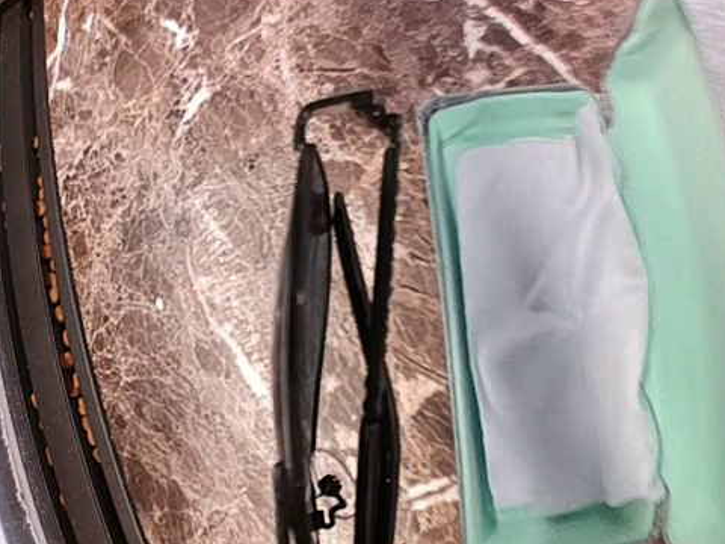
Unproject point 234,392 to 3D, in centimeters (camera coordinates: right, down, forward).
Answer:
(-4.8, 4.5, 18.6)

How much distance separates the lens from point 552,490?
0.15 m

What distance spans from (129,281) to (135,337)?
0.95 inches

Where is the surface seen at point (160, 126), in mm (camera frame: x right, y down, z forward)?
(-91, -67, 217)

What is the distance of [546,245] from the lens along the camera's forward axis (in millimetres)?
168

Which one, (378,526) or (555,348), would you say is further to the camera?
(555,348)

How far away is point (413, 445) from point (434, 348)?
34 mm

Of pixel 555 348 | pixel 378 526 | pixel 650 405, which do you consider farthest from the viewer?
pixel 555 348

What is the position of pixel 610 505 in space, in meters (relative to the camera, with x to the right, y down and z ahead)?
(0.083, 0.075, 0.145)

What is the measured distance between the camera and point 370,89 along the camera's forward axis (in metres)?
0.20

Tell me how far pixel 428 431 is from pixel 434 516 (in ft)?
0.10

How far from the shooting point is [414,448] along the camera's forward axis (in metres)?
0.17

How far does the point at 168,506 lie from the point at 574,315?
0.17m

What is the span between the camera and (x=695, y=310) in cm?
13.0

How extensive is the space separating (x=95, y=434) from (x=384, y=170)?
162 mm

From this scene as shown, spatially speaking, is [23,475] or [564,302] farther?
[23,475]

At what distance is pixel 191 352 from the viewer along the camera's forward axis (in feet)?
0.63

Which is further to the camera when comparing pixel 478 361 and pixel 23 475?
pixel 23 475

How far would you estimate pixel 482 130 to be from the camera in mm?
182

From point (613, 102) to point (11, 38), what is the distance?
0.34 meters

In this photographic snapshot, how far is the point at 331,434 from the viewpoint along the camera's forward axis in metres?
0.18

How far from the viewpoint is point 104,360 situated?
0.653 ft

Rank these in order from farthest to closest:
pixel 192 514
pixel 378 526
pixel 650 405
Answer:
pixel 192 514
pixel 650 405
pixel 378 526
